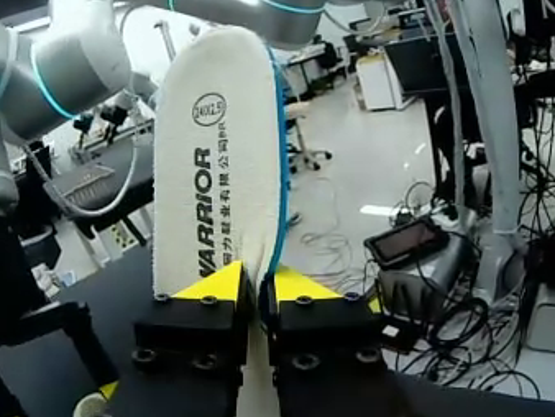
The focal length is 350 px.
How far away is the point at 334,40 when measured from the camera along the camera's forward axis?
6143 mm

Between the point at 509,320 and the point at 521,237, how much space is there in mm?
272

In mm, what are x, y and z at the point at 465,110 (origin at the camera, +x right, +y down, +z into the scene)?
(645, -301, 1023)

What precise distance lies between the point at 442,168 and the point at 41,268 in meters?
1.73

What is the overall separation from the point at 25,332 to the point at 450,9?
2.993ft

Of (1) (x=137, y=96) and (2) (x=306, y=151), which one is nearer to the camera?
(1) (x=137, y=96)

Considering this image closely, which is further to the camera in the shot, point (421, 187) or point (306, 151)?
point (306, 151)

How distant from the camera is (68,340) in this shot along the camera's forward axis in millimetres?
490

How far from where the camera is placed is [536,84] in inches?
35.78

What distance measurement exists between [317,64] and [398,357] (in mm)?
5817

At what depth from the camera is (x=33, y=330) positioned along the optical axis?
0.21 meters

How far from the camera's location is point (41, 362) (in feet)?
1.45

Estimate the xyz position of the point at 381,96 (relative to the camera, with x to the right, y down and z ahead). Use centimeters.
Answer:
(124.6, -128.4, 380.9)

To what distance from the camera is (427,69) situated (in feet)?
3.56

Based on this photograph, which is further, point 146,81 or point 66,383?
point 146,81

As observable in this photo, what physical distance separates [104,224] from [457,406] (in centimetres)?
132.0

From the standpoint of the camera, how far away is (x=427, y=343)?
101.5cm

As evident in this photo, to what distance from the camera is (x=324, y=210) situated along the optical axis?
2.29 metres

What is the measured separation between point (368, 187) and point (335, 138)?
4.211 ft

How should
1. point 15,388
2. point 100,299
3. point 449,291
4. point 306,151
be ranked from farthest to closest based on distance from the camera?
point 306,151, point 449,291, point 100,299, point 15,388

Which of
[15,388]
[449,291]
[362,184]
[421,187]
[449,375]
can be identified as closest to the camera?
[15,388]

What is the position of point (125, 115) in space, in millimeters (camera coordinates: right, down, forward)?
(-673, -392, 1391)

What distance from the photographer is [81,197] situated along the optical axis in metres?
1.17
